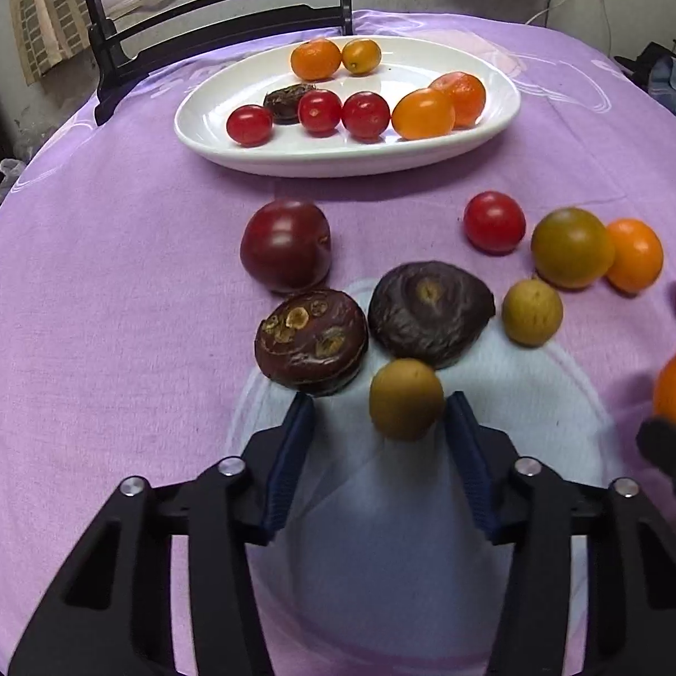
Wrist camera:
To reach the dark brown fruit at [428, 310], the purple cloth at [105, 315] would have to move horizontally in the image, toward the right.
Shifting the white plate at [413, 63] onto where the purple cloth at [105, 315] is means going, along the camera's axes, 18.3 cm left, 24.7 cm down and 12.4 cm back.
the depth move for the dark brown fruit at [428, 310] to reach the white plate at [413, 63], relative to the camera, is farther
